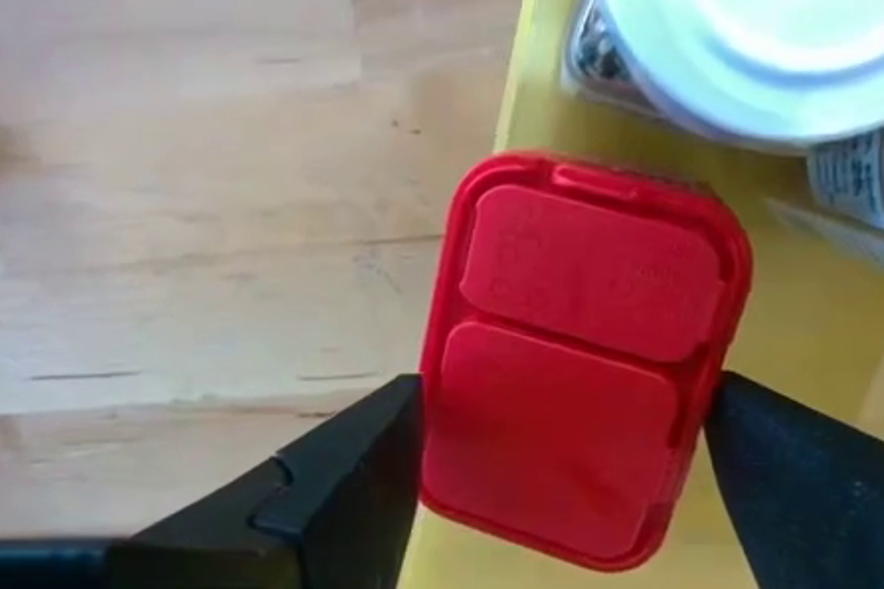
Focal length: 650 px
Prompt: Would taping a card over the left half of the image leave the yellow basket located at (839, 360) mostly uncovered?
Response: Yes.

Prompt: After flipping this image so top swaps with bottom, is the yellow basket located at (839, 360) on the left or right?
Response: Right.

Prompt: Does a rightward nudge carry the white-lidded jar away from the centre or toward the centre of the image?
Response: Away from the centre.

Prompt: Suppose the image were accidentally flipped left-to-right. On which side of centre would the white-lidded jar then be, left or right?
Response: Left.

